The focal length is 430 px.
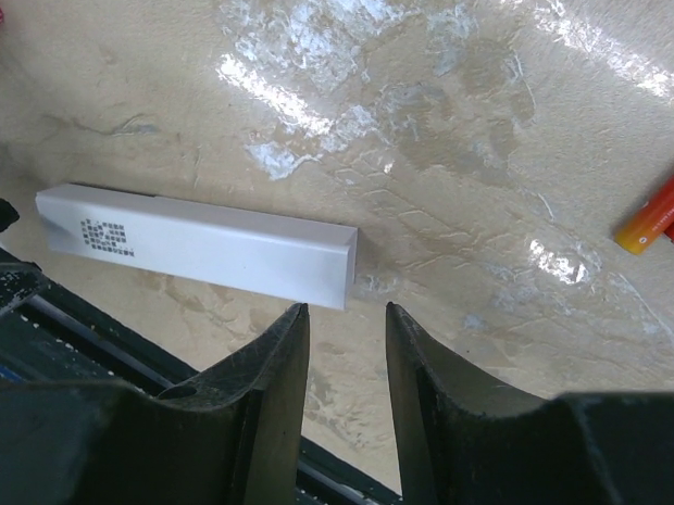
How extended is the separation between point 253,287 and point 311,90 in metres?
0.08

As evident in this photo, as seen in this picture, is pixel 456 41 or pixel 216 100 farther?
pixel 216 100

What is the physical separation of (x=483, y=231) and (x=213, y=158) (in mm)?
120

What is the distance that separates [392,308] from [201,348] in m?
0.15

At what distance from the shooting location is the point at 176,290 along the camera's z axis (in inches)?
9.10

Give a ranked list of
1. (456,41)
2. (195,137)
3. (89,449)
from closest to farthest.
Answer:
(89,449), (456,41), (195,137)

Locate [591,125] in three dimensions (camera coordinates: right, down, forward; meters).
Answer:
(0.087, -0.043, 0.142)

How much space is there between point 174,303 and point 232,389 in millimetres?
174

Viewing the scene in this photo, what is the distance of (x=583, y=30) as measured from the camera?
0.437ft

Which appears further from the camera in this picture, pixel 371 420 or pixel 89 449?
pixel 371 420

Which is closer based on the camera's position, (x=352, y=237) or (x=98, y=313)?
(x=352, y=237)

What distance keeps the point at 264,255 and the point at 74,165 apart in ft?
0.40

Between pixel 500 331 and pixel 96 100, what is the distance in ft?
0.69

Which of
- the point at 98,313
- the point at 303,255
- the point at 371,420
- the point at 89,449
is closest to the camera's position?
the point at 89,449

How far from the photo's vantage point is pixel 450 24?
5.66 inches

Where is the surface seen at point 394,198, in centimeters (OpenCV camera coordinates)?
(2.3, -2.2, 17.4)

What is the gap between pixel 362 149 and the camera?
170 millimetres

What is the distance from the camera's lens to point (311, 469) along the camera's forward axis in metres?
0.26

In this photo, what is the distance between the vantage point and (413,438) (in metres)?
0.08

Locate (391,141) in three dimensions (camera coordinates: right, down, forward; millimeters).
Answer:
(21, -43, 165)

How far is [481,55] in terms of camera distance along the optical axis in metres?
0.14

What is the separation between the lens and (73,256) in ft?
0.80

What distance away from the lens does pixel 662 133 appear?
5.39 inches
